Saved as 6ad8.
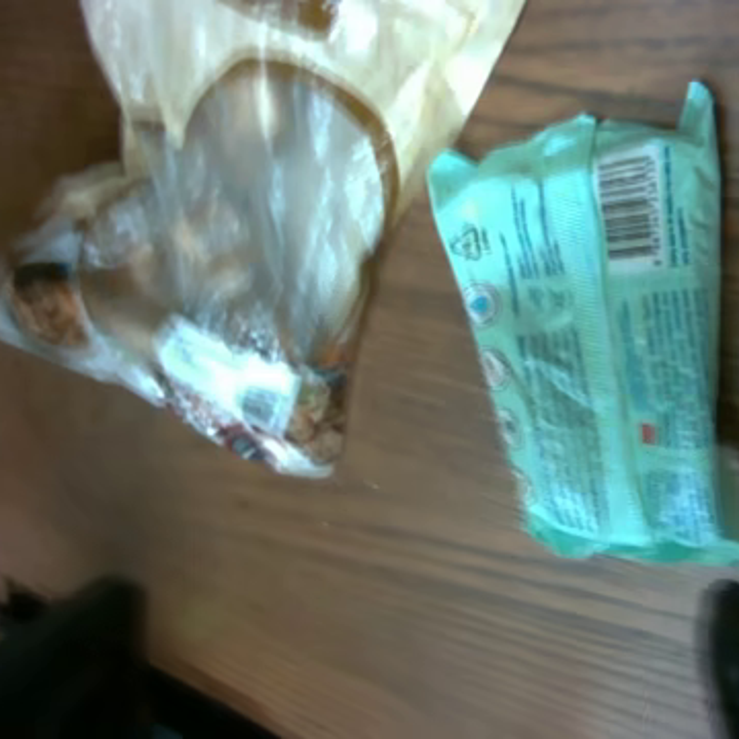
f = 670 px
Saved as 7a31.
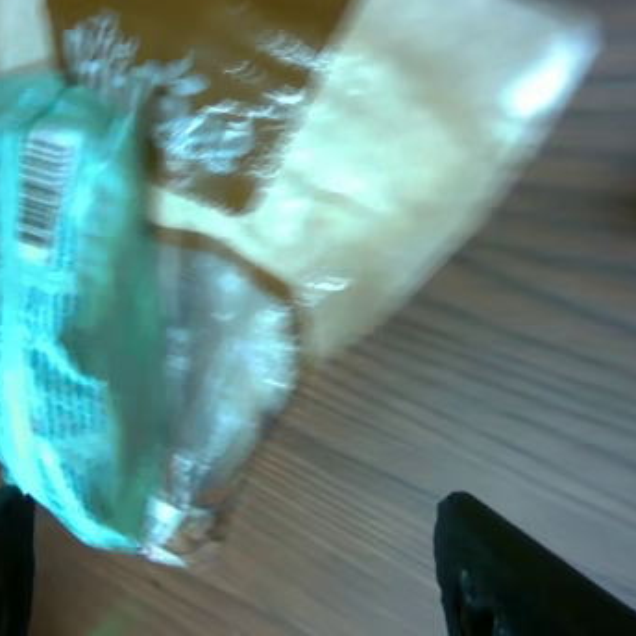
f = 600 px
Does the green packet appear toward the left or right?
left
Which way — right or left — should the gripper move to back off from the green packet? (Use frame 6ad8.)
left
